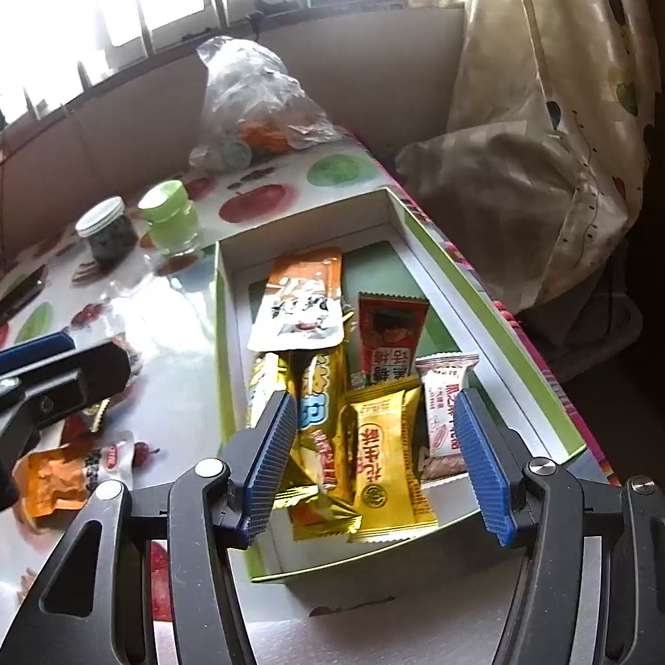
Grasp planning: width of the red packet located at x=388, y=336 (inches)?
1.2 inches.
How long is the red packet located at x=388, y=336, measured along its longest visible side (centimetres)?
4.5 centimetres.
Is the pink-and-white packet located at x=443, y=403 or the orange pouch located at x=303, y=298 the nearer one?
The pink-and-white packet.
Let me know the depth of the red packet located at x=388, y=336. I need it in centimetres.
18.8 centimetres.
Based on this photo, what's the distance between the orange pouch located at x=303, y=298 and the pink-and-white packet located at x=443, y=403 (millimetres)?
111 millimetres.
